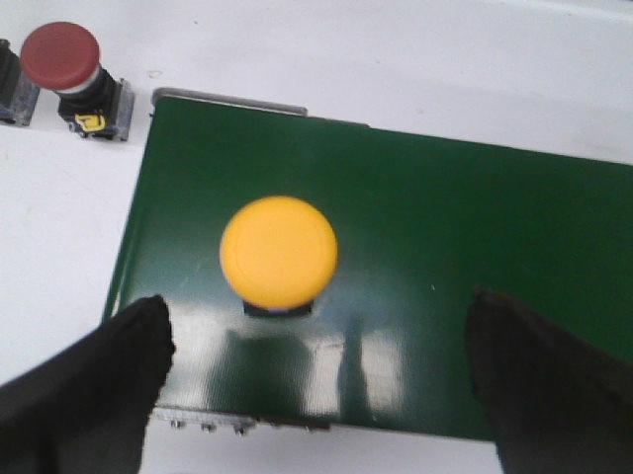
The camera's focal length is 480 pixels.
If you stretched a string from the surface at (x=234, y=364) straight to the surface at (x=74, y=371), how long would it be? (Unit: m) 0.149 m
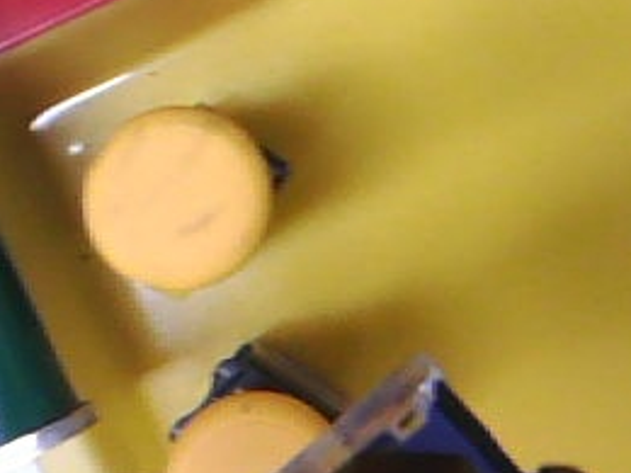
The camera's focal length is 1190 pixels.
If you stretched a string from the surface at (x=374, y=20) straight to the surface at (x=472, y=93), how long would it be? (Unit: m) 0.033 m
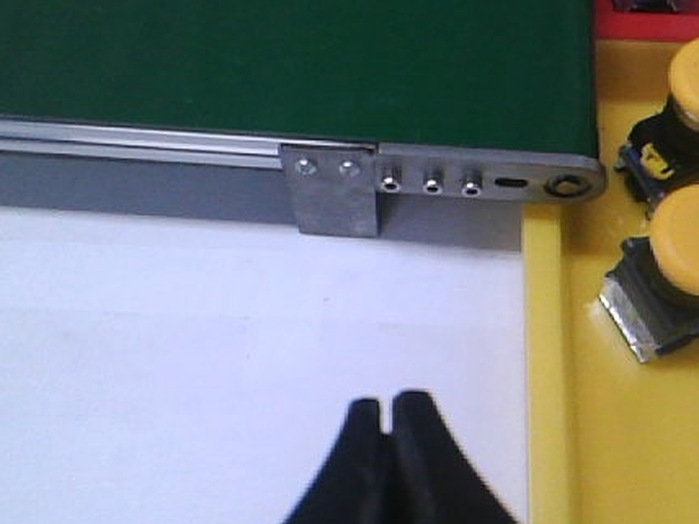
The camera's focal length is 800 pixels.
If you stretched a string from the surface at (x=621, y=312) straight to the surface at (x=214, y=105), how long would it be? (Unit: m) 0.171 m
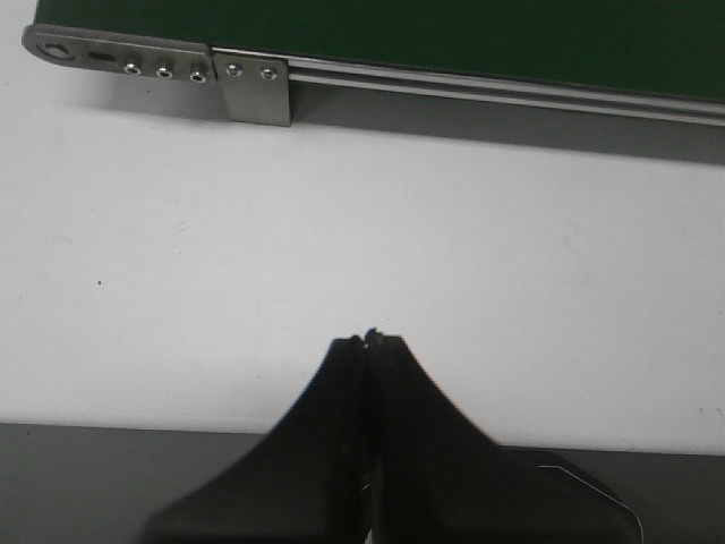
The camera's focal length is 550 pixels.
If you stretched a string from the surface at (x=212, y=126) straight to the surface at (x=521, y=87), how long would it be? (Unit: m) 0.168 m
